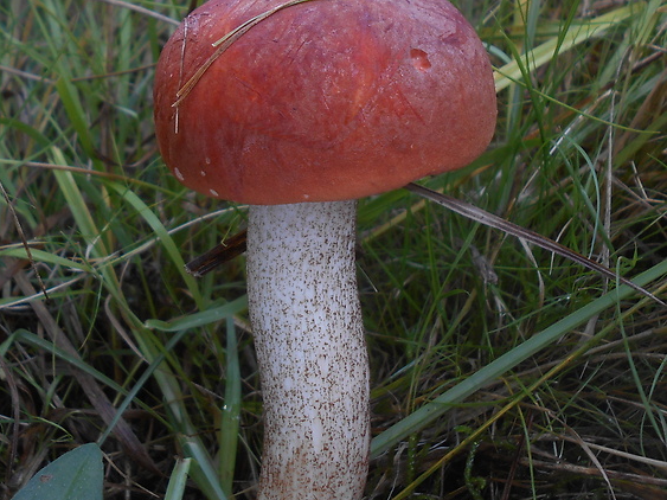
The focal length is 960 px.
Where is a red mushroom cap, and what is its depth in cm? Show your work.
Position in the image: (322, 89)
Edges: (154, 103), (491, 75)
Apparent size = √((491 − 154)² + (103 − 75)²) = 338 px
True size ≈ 7.4 cm
Distance = focal length × true size ÷ apparent size = 960 × 7.4 ÷ 338 = 21.0 cm
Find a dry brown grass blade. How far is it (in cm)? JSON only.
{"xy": [282, 7], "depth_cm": 21.3}
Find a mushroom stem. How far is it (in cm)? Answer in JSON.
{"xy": [307, 415], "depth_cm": 24.5}
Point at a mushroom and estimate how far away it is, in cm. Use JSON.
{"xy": [301, 178], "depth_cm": 20.7}
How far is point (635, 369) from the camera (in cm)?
25.3
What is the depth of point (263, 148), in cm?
20.8
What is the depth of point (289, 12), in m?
0.213
